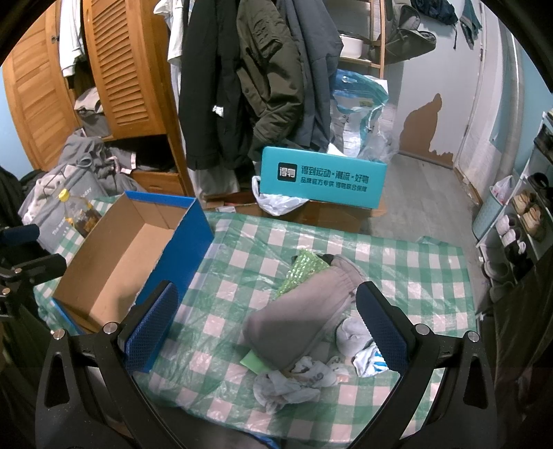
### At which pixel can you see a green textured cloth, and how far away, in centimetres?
(x=300, y=269), 34 cm

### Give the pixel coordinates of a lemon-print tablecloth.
I don't see a lemon-print tablecloth.

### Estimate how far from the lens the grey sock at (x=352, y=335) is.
About 28 cm

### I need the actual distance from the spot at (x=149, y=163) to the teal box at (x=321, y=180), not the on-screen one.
About 99 cm

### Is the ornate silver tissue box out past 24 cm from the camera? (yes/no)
This photo doesn't show any ornate silver tissue box.

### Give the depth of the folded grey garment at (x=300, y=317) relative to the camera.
About 30 cm

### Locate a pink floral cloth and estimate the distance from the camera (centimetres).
I can't answer that: there isn't a pink floral cloth in the photo.

